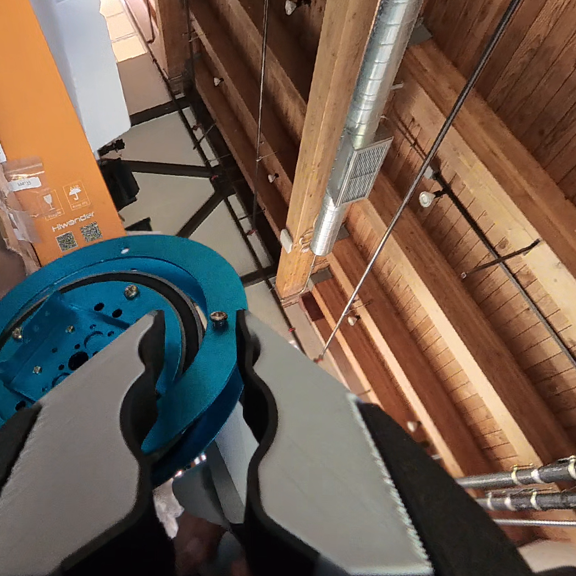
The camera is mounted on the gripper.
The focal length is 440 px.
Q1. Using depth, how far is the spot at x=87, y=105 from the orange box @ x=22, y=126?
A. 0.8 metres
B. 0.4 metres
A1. B. 0.4 metres

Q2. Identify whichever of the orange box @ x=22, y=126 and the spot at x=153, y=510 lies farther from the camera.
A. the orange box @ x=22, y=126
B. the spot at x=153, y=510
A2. A. the orange box @ x=22, y=126

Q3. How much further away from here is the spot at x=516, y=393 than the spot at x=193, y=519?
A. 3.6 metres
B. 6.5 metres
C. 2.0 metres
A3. A. 3.6 metres

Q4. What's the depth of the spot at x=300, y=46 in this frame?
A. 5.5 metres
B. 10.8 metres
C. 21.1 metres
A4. A. 5.5 metres

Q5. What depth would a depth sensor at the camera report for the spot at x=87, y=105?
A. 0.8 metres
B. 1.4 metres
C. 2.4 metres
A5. A. 0.8 metres

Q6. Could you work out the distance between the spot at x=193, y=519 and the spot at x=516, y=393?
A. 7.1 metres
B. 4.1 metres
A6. B. 4.1 metres

